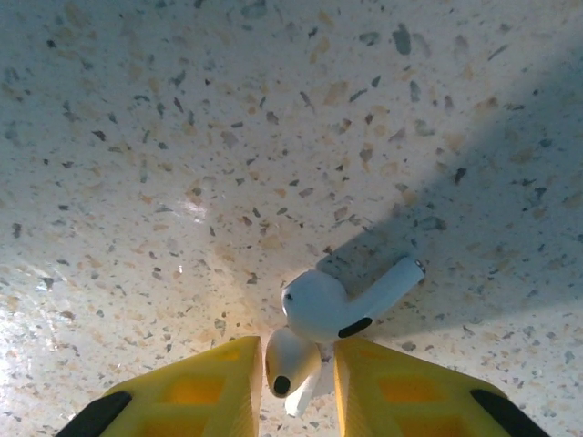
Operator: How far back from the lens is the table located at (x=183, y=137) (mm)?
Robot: 75 mm.
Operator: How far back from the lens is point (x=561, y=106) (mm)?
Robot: 68 mm.
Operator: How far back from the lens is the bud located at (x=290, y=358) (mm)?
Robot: 86 mm.
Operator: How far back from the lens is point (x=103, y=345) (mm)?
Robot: 102 mm.
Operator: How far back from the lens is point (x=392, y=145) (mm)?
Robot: 73 mm.
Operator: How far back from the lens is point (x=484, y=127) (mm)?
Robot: 70 mm.
